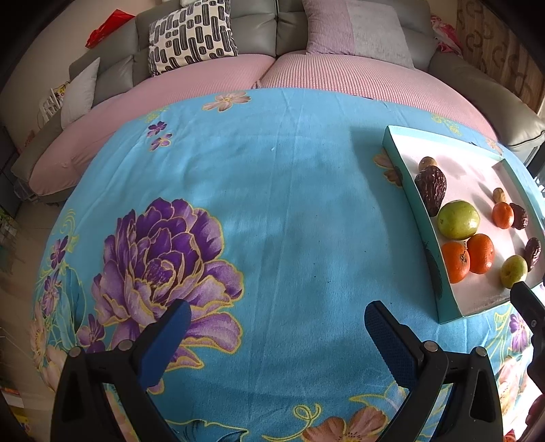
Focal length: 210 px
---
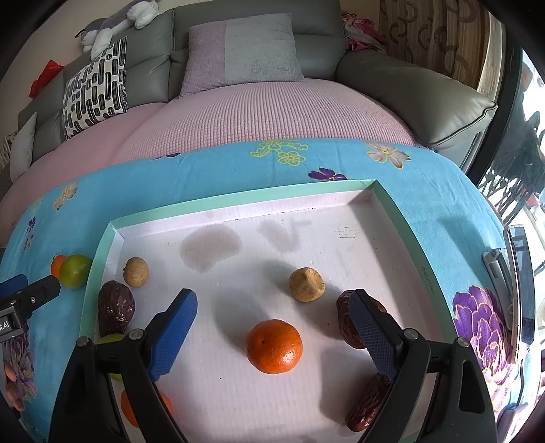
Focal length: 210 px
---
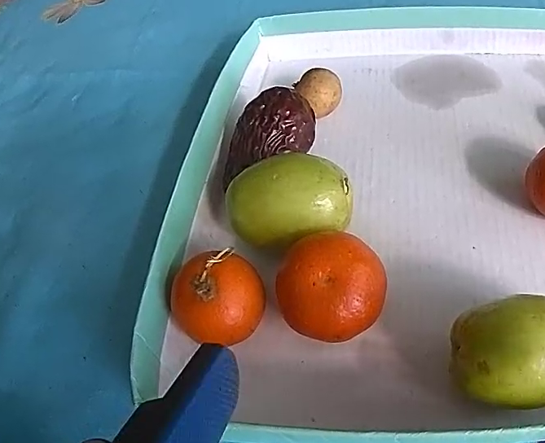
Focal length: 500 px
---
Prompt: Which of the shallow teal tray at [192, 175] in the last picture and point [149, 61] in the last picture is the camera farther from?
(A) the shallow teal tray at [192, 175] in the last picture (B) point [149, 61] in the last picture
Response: (B) point [149, 61] in the last picture

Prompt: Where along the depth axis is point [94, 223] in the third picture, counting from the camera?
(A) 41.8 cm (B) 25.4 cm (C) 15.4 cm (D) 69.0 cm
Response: (B) 25.4 cm

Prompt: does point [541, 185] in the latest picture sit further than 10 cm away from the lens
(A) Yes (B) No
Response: (A) Yes

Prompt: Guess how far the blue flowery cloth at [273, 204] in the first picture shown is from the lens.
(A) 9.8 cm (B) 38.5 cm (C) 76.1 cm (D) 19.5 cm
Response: (D) 19.5 cm

